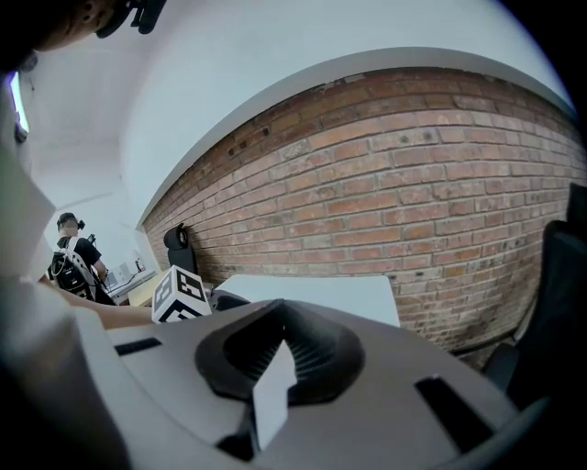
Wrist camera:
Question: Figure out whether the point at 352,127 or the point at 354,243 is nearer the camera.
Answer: The point at 352,127.

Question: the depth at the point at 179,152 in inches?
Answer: 18.5in.

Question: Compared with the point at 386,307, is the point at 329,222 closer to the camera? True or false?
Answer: False.

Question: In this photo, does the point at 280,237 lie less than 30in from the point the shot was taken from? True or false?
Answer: True.

